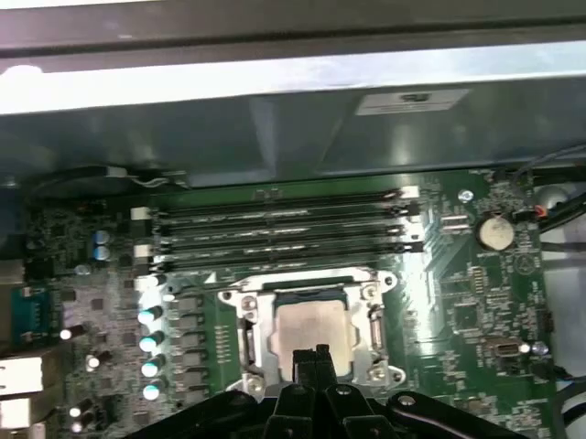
Question: From the camera, how far is the green board seen at (458, 303)? No need to be exact.
Answer: 214 mm

Question: What's the depth of the thin silver cpu cover seen at (371, 324) in this frame? No need to be exact.
Answer: 206 mm

Question: What's the z-distance of the spot at pixel (456, 207) from the camera? No need to be exact.
Answer: 217 mm

Question: what depth is the spot at pixel (408, 117) at
No need to be exact.
Answer: 121 mm

Question: what depth is the spot at pixel (111, 360) at
No need to be exact.
Answer: 206 mm

Question: Which one is farther, camera-wise: the spot at pixel (352, 413) or the spot at pixel (493, 230)?
Answer: the spot at pixel (493, 230)

